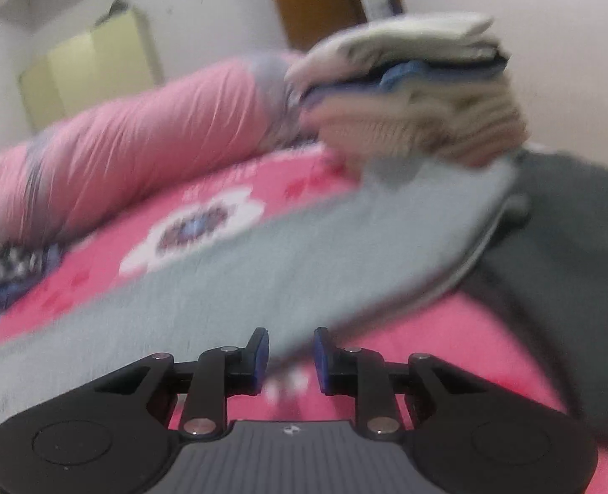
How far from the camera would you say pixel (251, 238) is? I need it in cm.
About 34.3 centimetres.
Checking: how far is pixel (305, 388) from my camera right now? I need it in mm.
About 160 millimetres.
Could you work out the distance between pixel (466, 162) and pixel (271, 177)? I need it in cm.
About 36.0 centimetres.
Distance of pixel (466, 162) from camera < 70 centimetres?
Yep.
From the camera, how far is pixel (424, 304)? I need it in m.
About 0.192 metres.
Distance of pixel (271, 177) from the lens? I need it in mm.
About 586 millimetres.
